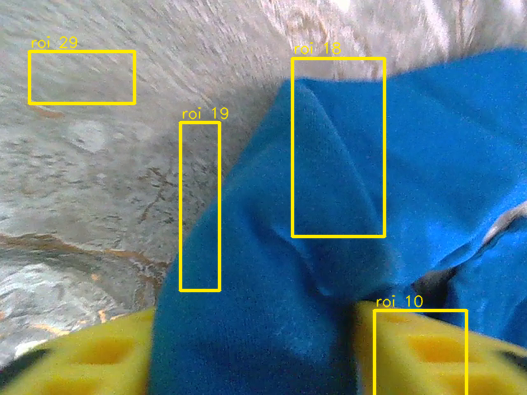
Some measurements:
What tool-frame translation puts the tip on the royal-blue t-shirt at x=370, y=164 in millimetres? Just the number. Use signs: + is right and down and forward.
[42, -25, 63]

